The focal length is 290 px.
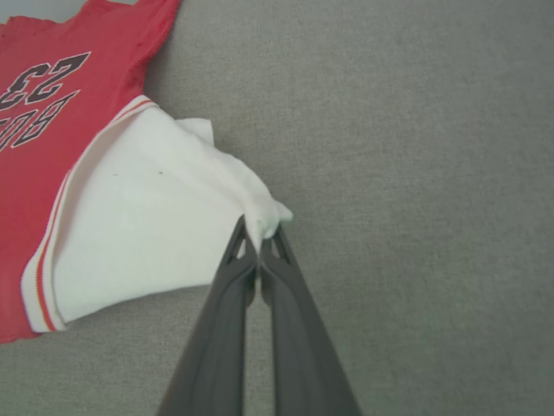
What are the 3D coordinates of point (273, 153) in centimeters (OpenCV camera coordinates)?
(-0.3, -4.2, 21.4)

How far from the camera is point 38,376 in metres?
0.18

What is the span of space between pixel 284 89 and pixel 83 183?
17.1cm

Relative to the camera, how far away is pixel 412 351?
16.8 cm

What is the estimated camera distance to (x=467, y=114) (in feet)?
0.70

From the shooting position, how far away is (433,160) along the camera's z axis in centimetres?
20.3

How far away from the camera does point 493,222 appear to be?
187 mm

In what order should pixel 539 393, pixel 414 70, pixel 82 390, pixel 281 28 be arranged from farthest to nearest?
pixel 281 28, pixel 414 70, pixel 82 390, pixel 539 393

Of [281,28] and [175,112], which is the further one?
[281,28]

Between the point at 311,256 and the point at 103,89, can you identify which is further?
the point at 103,89

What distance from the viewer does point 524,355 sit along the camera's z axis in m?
0.16

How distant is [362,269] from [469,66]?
18.7cm

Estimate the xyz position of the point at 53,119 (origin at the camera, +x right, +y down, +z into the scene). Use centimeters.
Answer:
(-20.8, -8.2, 24.1)

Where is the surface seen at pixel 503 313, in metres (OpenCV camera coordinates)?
(0.132, 0.062, 0.171)

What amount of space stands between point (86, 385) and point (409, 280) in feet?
0.74

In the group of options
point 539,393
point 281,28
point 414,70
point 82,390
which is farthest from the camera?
point 281,28

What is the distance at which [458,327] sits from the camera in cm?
17.0

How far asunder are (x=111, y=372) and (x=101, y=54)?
0.968 feet

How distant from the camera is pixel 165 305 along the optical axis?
0.19 metres

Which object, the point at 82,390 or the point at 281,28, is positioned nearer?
the point at 82,390

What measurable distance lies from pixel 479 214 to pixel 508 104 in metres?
0.10

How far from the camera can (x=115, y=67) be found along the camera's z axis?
0.843 feet

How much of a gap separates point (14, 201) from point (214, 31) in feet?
0.78
